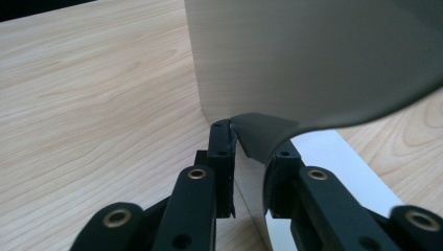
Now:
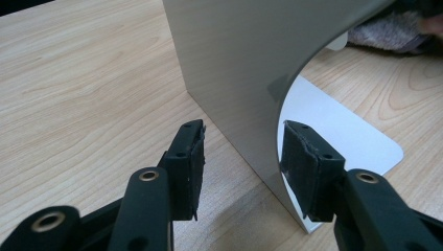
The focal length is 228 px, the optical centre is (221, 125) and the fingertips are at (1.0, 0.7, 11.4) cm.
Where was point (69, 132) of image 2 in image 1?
[82, 140]
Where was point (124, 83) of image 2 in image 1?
[139, 94]
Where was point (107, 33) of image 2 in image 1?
[125, 42]
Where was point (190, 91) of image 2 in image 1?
[204, 109]
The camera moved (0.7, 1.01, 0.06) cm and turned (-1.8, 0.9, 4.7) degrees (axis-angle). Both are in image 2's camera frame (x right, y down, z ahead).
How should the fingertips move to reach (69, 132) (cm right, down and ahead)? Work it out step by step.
Same point in image 1: (82, 140)
Lens distortion: small, but the point shifts too little to triangulate reliably
Estimated depth ≈ 17.3 cm
Right of the camera ≈ -11.7 cm
Down from the camera ≈ 0.5 cm
From the fingertips = (right, down, depth) - fingertips = (-11.7, 0.5, 17.3) - (1.0, 0.7, 11.4) = (-12.7, -0.2, 5.9) cm
Would the fingertips close on that exact spot? no
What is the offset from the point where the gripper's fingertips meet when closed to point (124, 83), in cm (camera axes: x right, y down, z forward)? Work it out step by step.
Same point in image 1: (139, 94)
Lens distortion: small
With the camera's turn undone = (139, 94) rotated by (1.8, -0.9, -4.7) degrees = (132, 94)
Parallax in y = 94 - 83 = 11 px
Pixels from centre = 94 - 125 = -31 px
Depth = (focal length * move down - pixels from centre * move ahead) / parallax = (228 * 1.01 - (-31) * 0.06) / 11 = (230.28 - (-1.86)) / 11 = 232.14 / 11 = 21.1 cm
Right of the camera = (x - centre x) * depth / focal length = (124 - 221) * 21.1 / 228 = -9.0 cm
Down from the camera = (y - centre y) * depth / focal length = (83 - 125) * 21.1 / 228 = -3.9 cm
From the fingertips = (right, down, depth) - fingertips = (-9.0, -3.9, 21.1) - (1.0, 0.7, 11.4) = (-10.0, -4.6, 9.7) cm
Would the fingertips close on that exact spot? no
